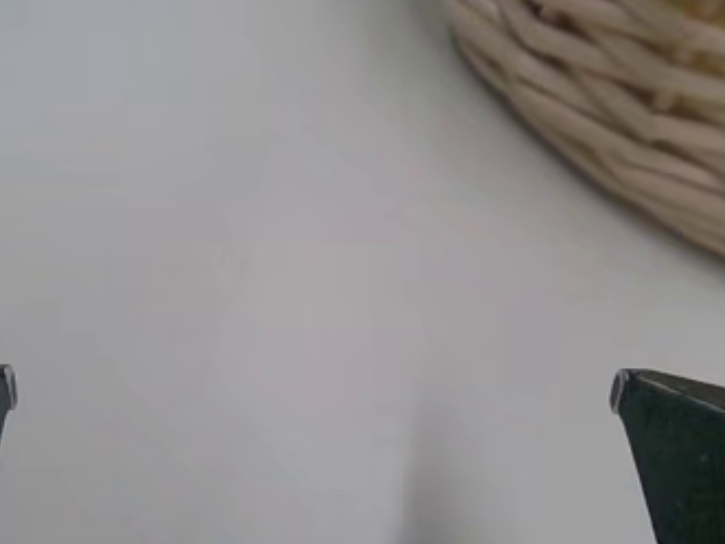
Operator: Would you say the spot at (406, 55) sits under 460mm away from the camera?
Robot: Yes
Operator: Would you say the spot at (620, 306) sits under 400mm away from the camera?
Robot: Yes
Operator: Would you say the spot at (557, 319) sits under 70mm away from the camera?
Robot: No
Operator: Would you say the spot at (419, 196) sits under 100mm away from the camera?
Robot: No
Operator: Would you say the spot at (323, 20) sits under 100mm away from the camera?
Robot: No
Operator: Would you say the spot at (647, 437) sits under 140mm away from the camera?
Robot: Yes
